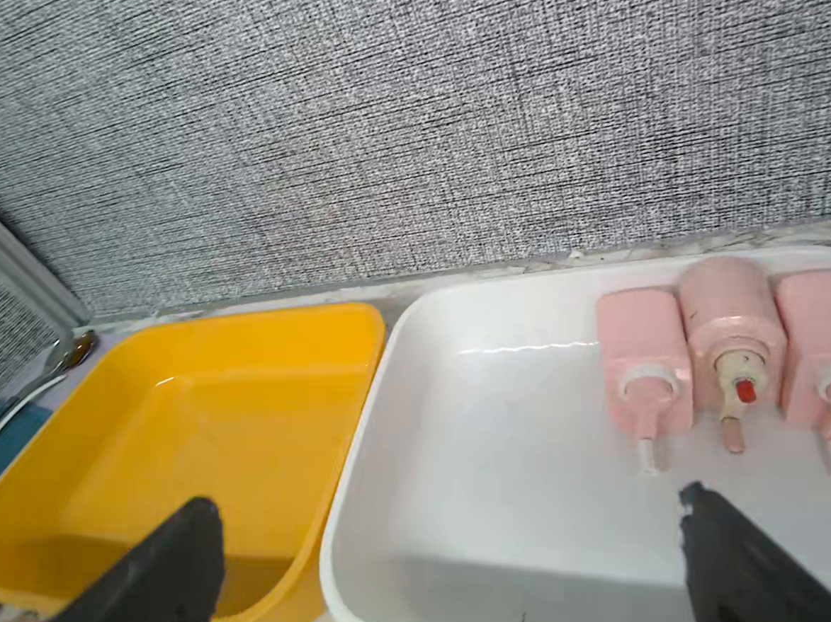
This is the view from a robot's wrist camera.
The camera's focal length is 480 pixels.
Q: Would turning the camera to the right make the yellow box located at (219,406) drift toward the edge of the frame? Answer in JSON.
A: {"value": "yes"}
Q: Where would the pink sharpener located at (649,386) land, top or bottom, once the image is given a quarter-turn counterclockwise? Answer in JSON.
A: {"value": "top"}
